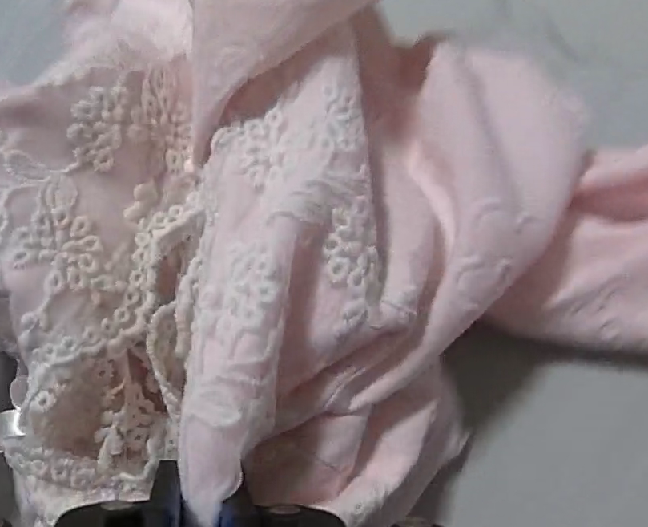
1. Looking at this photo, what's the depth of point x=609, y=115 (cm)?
26.0 cm
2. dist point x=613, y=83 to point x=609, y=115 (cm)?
2.2 cm
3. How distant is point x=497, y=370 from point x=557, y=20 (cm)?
19.8 cm
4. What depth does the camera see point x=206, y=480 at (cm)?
11.2 cm
